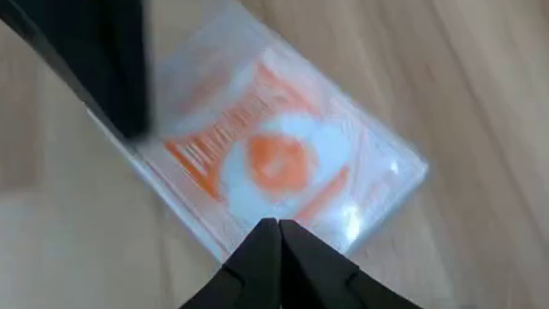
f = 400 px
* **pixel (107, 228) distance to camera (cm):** 13.5
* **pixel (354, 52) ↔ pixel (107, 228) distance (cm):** 11.6
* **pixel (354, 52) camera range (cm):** 16.5
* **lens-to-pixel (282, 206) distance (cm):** 13.8
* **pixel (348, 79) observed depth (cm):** 16.0
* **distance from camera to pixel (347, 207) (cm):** 13.7
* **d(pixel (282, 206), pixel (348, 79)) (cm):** 5.8
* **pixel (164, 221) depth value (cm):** 13.7
